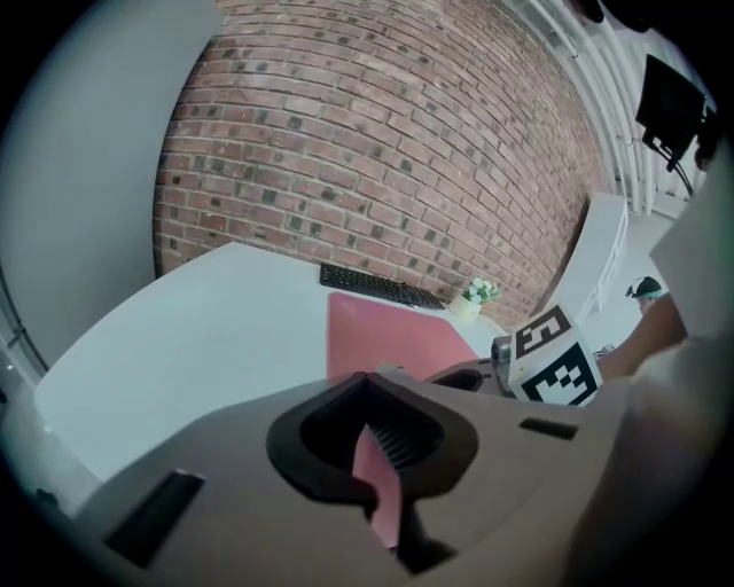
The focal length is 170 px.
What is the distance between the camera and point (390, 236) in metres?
0.58

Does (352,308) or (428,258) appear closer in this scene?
(352,308)

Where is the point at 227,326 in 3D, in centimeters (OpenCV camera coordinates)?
(-20.2, 5.5, 21.4)

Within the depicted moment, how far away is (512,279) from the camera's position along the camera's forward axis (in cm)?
79.2

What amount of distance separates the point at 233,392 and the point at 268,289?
23.1 centimetres

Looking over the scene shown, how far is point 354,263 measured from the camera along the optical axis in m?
0.60

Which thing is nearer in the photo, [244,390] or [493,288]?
[244,390]

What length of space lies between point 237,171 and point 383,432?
0.67m

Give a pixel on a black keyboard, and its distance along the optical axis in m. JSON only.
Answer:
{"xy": [377, 287], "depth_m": 0.522}

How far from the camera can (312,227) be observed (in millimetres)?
518

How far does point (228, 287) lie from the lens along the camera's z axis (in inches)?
11.34

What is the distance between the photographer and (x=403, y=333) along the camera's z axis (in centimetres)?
38.1

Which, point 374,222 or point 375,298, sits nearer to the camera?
point 375,298

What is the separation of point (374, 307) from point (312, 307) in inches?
6.43

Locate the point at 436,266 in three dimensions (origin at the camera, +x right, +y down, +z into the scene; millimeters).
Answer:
(290, -93, 666)

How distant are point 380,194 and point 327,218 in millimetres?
184

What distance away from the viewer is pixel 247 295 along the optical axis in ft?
0.96

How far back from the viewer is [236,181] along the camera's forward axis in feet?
1.32
